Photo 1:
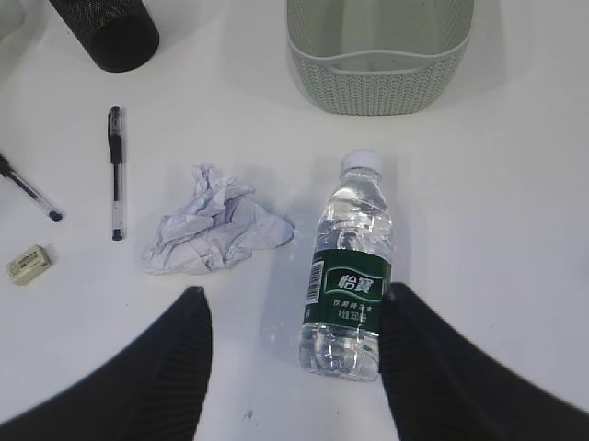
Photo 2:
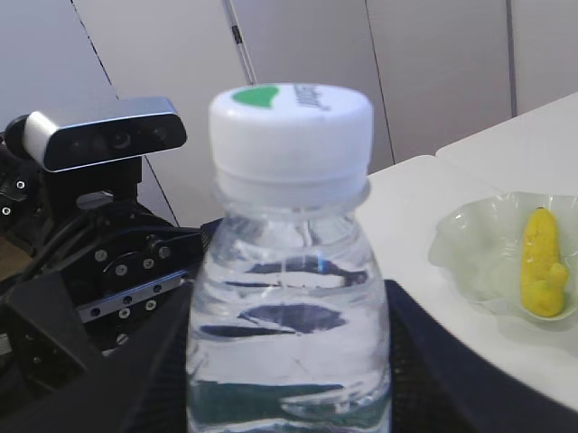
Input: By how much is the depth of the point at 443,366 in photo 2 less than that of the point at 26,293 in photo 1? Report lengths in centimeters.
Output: 33.0 centimeters.
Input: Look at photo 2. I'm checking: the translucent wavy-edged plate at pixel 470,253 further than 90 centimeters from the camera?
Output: No.
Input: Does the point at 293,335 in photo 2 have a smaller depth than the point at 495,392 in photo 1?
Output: No.
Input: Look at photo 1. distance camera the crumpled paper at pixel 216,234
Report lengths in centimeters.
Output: Roughly 37.6 centimeters.
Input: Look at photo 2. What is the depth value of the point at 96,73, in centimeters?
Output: Roughly 122.8 centimeters.
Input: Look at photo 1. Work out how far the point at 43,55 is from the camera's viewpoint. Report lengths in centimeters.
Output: Roughly 53.4 centimeters.
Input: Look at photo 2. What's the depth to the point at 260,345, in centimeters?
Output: Roughly 9.5 centimeters.
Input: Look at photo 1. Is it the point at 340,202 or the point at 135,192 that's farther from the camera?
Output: The point at 135,192.
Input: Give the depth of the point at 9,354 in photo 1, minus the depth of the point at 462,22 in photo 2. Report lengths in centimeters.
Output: -102.2 centimeters.
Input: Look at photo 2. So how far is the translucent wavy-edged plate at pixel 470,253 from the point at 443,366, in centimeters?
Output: Roughly 55.5 centimeters.
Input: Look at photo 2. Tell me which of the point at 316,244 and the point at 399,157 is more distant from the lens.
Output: The point at 399,157.
